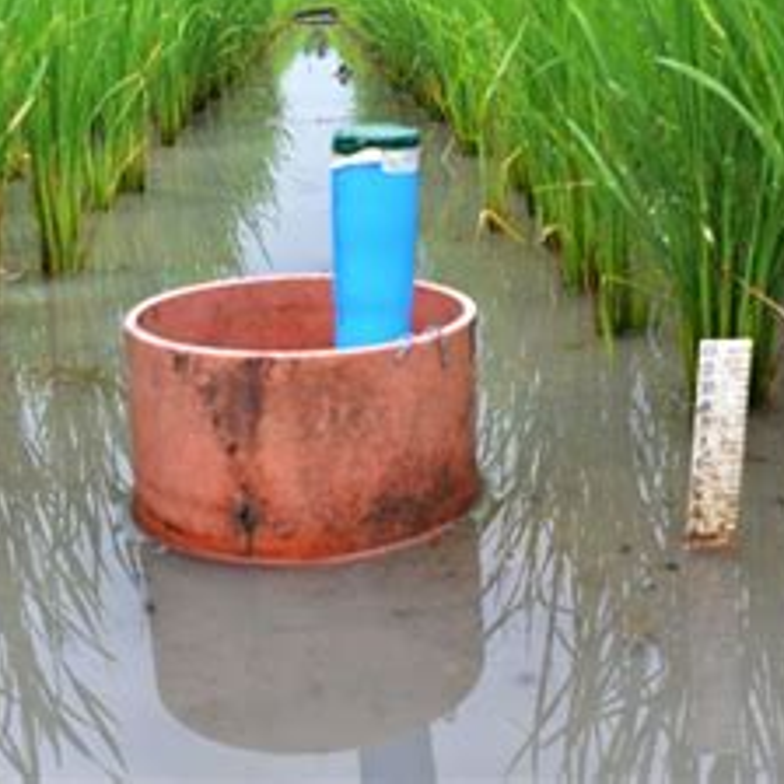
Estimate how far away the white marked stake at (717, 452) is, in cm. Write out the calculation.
Opposite edges: (725, 339), (711, 543)
Real span ≈ 18.0 cm
Apparent span = √((725 - 711)² + (543 - 339)²) = 204 px
Focal length ≈ 1470 px
Distance = focal length · real span / apparent span = 1470 · 18.0 / 204 = 129.7 cm
